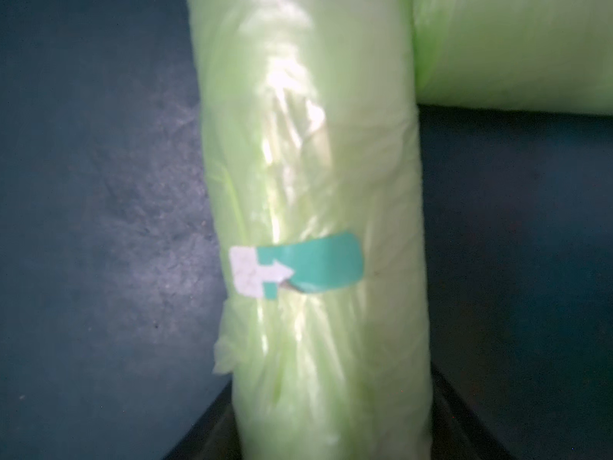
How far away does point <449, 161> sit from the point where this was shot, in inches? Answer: 3.7 inches.
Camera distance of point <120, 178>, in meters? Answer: 0.095 meters.
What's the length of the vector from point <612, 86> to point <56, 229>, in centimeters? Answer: 17.9 centimeters.
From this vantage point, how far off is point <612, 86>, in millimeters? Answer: 64 millimeters.
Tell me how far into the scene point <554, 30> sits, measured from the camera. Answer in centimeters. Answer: 5.6 centimeters.
